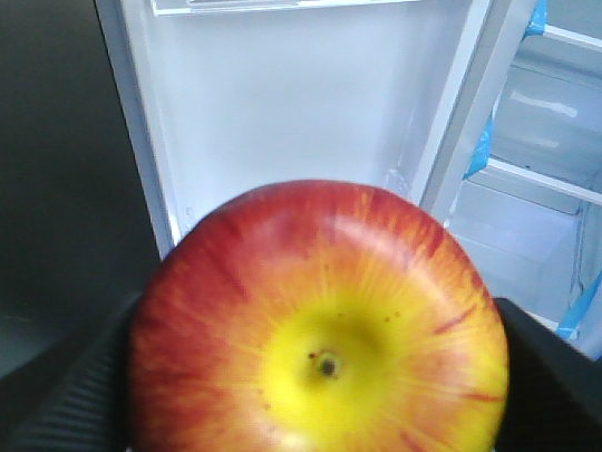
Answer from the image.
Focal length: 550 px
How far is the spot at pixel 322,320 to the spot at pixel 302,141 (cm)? Around 51.5cm.
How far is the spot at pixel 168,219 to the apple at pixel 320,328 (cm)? Around 53.2cm.
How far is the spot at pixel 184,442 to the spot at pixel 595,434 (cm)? Around 5.4cm.
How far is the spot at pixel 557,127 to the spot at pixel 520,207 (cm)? Around 19.2cm.
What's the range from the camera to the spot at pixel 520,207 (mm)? Around 1234mm.
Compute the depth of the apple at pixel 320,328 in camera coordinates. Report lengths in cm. Around 9.6cm.
